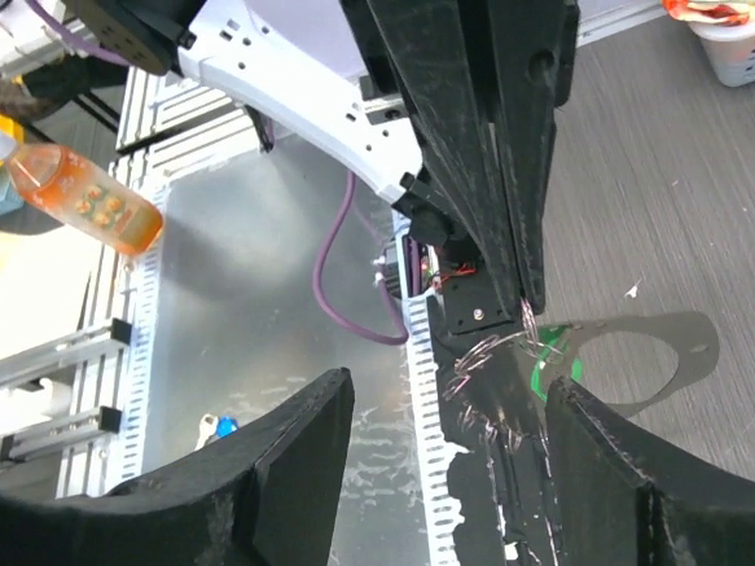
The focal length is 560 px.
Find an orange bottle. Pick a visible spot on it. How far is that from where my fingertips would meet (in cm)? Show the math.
Where the fingertips would meet: pixel (446, 385), depth ≈ 14.9 cm
Orange bottle: pixel (62, 184), depth ≈ 63.7 cm
Forward = object depth − fingertip depth = 63.7 − 14.9 = 48.8 cm
Right of the fingertips ≈ -45.1 cm
Down from the fingertips ≈ -17.1 cm
Total distance = √(forward² + right² + down²) = √(48.8² + (-45.1)² + (-17.1)²) = 68.6 cm
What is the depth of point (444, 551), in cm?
48.9
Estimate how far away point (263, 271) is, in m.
0.68
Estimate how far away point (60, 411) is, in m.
0.70
